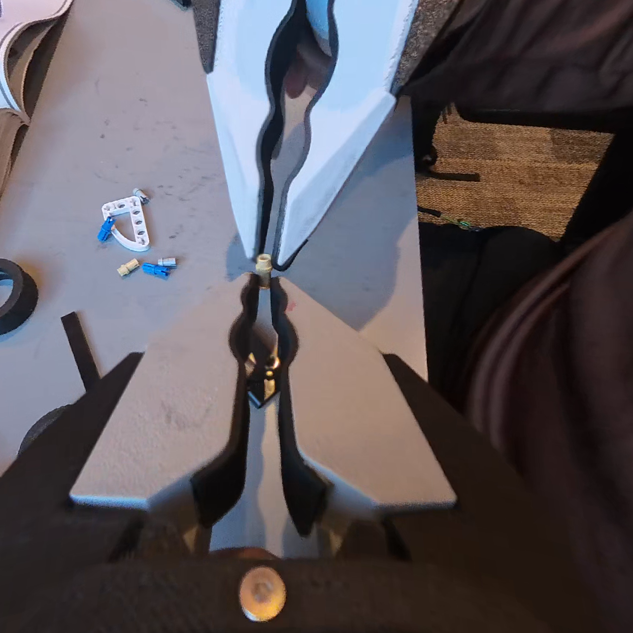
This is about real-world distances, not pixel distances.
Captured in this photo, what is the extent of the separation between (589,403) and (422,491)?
0.487 ft

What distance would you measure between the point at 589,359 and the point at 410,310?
7.8 centimetres

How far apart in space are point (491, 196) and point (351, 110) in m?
1.160

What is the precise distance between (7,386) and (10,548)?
17.3cm

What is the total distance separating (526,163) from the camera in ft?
3.987

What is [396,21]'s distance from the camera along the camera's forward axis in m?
0.123

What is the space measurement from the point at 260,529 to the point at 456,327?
205 millimetres

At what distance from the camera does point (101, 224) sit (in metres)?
0.228

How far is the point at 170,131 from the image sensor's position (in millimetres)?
264

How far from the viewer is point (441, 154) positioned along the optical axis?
1.206 m

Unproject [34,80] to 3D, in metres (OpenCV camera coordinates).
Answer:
(-0.215, -0.179, 0.276)

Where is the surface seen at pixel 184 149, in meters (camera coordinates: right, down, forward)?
(-0.090, -0.112, 0.257)

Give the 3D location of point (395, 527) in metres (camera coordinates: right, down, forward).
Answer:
(0.012, 0.033, 0.063)

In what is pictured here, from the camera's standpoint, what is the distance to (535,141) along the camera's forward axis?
1252 mm

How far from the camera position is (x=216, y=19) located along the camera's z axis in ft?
0.421

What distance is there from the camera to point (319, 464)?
0.231 feet

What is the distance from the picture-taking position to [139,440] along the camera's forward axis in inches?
2.77
